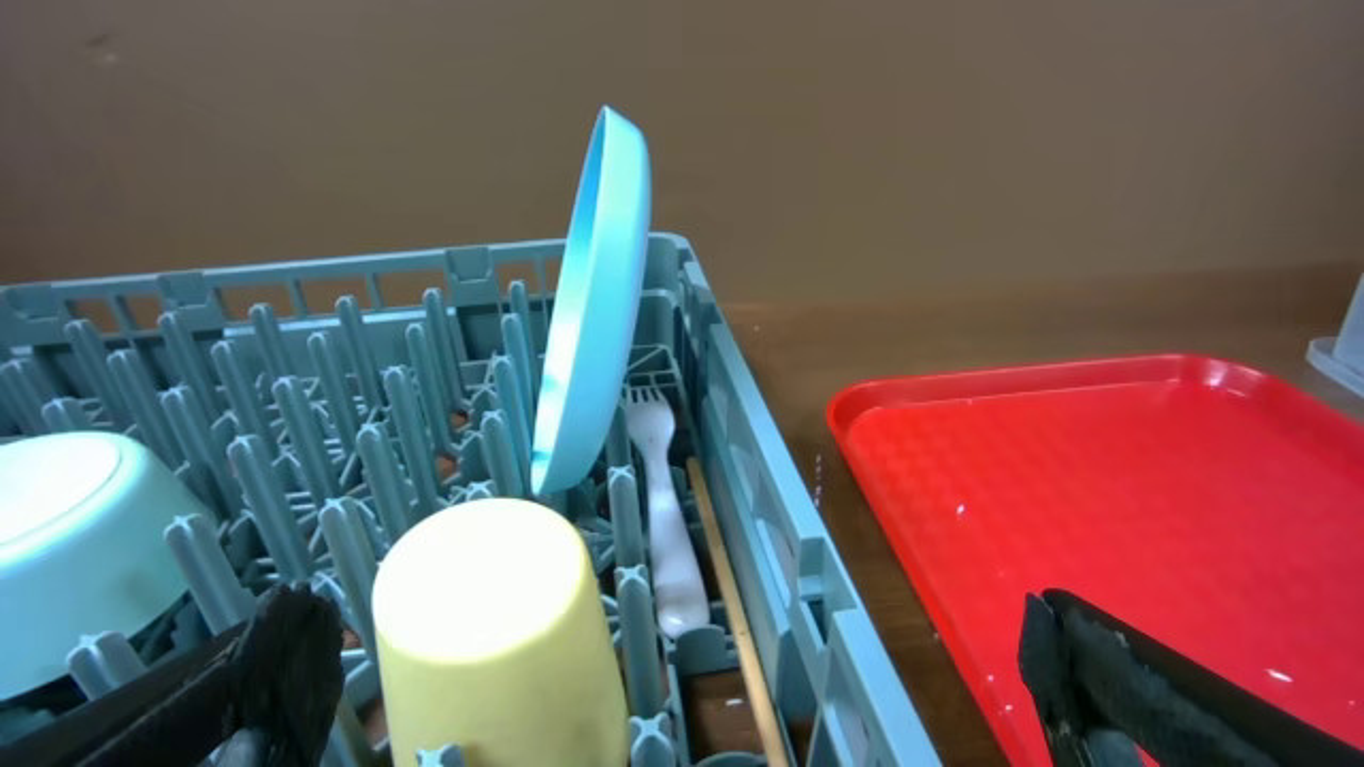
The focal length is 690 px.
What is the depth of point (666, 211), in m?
0.59
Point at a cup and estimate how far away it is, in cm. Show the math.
Location: (501, 627)
Opposite edges: (376, 632), (608, 632)
Apparent size = 608 - 376 = 232 px
Physical size: about 6.1 cm
Distance from the camera = focal length * physical size / apparent size = 690 * 6.1 / 232 = 18.1 cm
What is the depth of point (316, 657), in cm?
9.0
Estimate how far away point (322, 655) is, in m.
0.09
